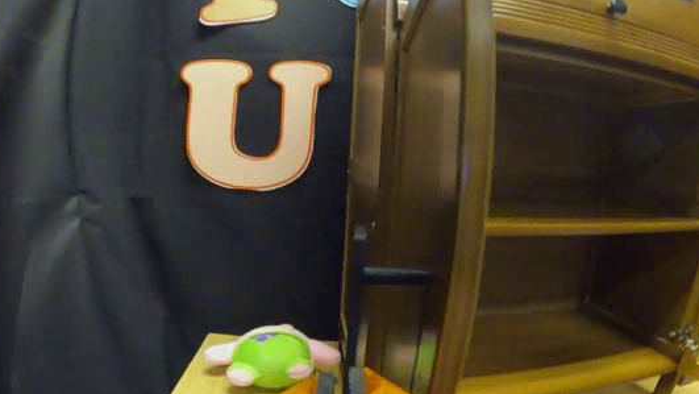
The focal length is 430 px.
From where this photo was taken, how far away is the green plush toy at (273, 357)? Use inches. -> 26.1 in
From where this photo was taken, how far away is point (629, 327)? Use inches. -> 27.9 in
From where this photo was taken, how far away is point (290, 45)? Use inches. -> 36.2 in
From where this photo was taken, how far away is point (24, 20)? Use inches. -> 22.6 in
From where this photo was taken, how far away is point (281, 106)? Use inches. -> 36.5 in
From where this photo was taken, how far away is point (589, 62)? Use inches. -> 17.3 in
